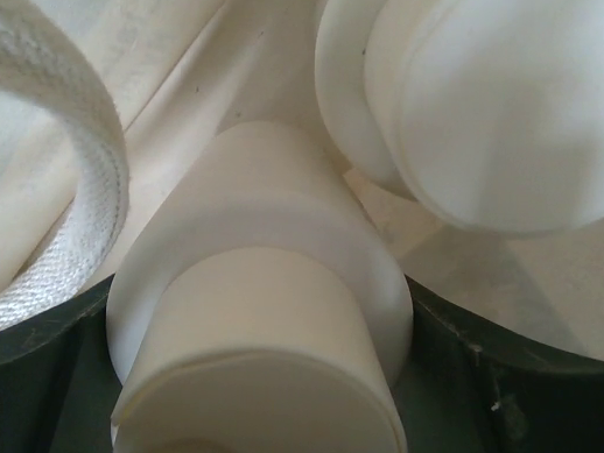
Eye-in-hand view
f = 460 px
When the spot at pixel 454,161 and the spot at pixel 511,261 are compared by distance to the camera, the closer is the spot at pixel 454,161.
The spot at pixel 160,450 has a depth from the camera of seven centimetres.
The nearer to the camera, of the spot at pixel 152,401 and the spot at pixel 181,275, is the spot at pixel 152,401.
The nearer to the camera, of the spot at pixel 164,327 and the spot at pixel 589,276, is the spot at pixel 164,327.
